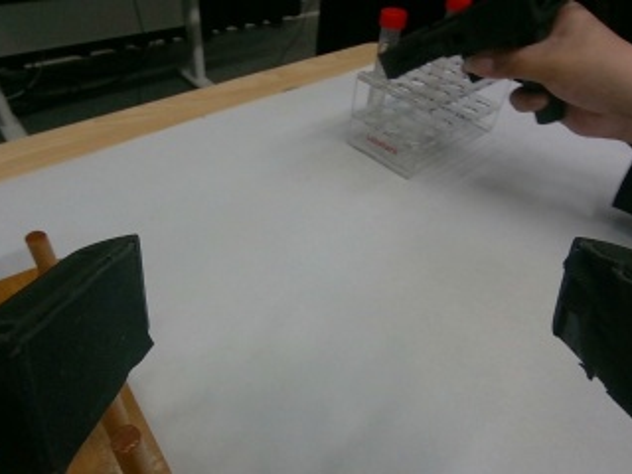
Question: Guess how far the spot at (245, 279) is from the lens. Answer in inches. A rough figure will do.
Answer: about 12 in

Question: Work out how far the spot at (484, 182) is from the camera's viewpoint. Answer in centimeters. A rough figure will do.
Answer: about 41 cm

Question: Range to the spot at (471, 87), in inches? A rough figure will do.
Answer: about 16 in

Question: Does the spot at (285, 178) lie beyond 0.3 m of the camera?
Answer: yes

